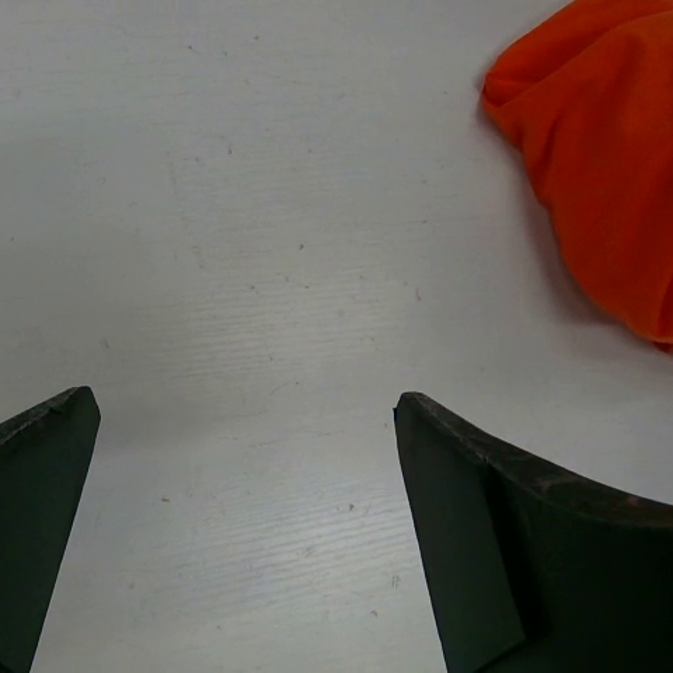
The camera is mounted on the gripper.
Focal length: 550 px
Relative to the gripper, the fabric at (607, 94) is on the right.
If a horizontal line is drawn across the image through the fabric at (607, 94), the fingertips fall below it.
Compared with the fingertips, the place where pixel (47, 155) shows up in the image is higher.
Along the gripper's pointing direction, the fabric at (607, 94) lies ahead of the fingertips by 180 mm.
